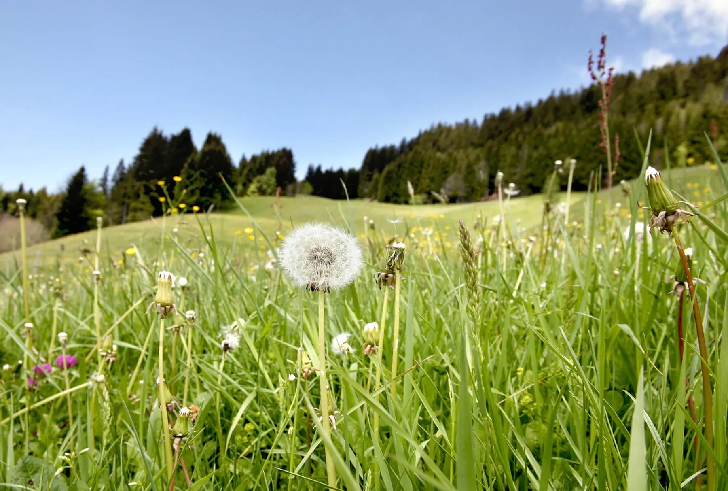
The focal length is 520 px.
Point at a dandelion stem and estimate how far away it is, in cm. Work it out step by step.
Position in the image: (324, 392)
Edges: (320, 290), (331, 487)
Span in pixels = √((331 − 320)² + (487 − 290)²) = 197 px
True span ≈ 10.5 cm
Distance from the camera = focal length × true span / span in pixels = 520 × 10.5 / 197 = 27.7 cm
